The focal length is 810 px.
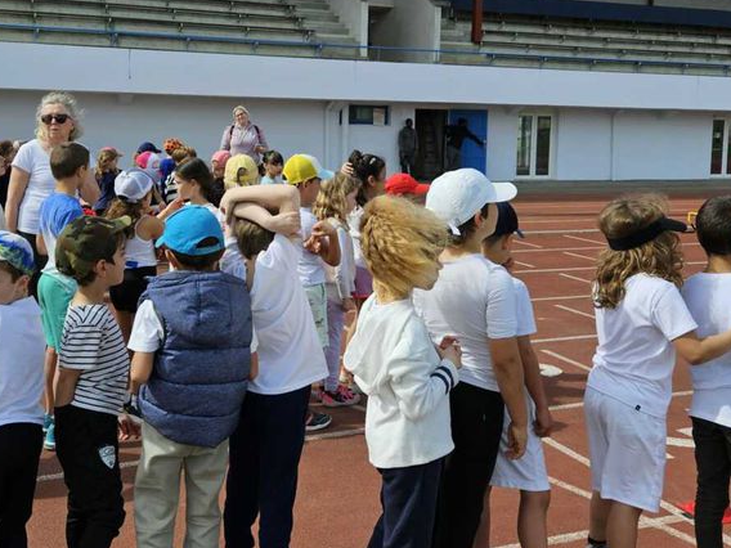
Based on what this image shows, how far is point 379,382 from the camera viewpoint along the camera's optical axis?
9.74 feet

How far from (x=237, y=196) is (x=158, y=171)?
5850 millimetres

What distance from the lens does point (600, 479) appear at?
3.41 meters

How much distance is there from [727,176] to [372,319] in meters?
30.0

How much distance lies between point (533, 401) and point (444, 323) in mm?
496

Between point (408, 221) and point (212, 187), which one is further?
point (212, 187)

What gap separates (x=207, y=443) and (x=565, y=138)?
25.4m

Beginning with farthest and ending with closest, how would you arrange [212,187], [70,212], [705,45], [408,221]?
[705,45] → [212,187] → [70,212] → [408,221]

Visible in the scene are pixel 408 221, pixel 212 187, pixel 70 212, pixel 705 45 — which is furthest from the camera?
pixel 705 45

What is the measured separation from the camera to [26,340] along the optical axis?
295cm

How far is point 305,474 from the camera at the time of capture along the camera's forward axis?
4.82 metres

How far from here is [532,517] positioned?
3.32 m

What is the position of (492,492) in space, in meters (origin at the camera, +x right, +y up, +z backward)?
(0.70, -1.21, -4.72)

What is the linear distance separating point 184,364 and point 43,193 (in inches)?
118

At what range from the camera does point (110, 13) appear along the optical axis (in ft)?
70.2

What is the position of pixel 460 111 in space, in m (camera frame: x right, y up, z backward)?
(2.96, 5.14, -25.34)

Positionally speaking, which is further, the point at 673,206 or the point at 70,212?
the point at 673,206

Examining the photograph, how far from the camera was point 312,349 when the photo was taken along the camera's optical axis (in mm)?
3406

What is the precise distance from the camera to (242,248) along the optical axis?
333 centimetres

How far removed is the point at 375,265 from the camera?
2.94 metres

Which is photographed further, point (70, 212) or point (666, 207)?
point (70, 212)

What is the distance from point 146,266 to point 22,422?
2.34m

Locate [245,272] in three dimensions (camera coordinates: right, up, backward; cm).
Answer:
(-50, 1, -332)
